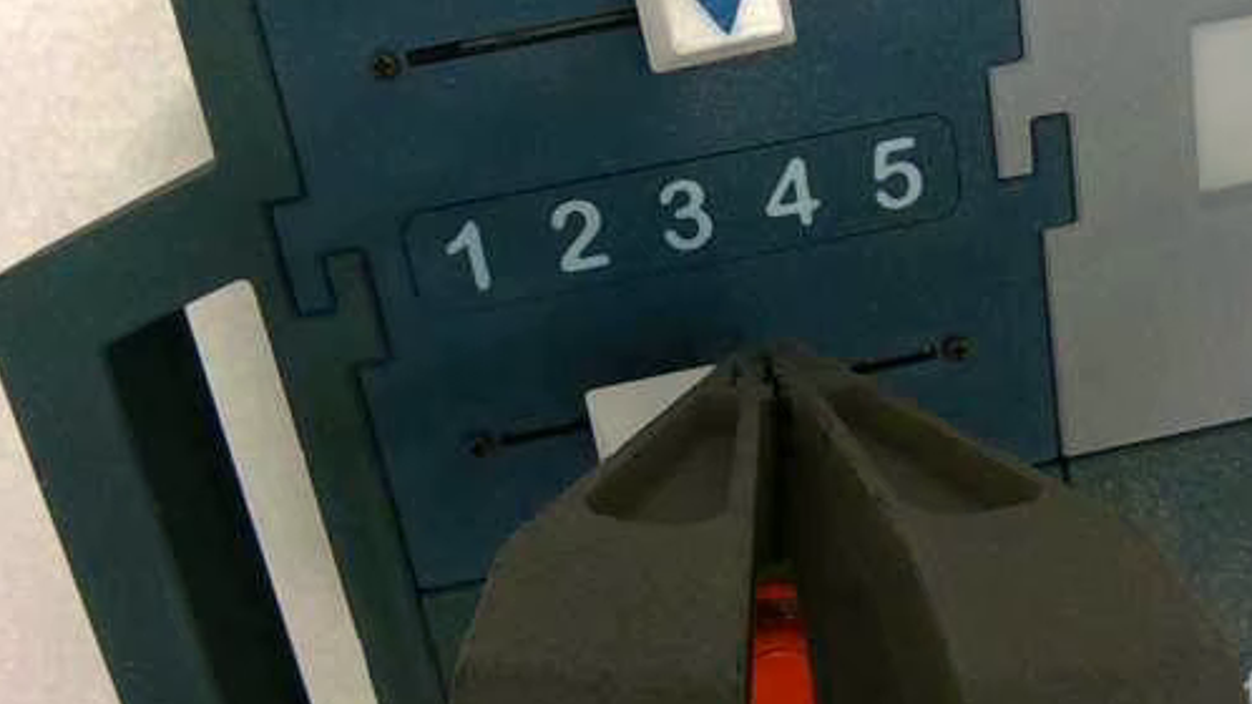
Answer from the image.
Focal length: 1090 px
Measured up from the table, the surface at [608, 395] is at 8.7 cm.
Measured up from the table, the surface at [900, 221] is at 8.6 cm.
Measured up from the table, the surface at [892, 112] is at 8.7 cm.
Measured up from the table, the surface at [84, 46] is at 0.0 cm.
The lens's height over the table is 23.3 cm.
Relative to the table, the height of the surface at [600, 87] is 8.7 cm.
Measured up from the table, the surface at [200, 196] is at 8.7 cm.
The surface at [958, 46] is 8.6 cm above the table.
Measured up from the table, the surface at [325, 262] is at 8.7 cm.
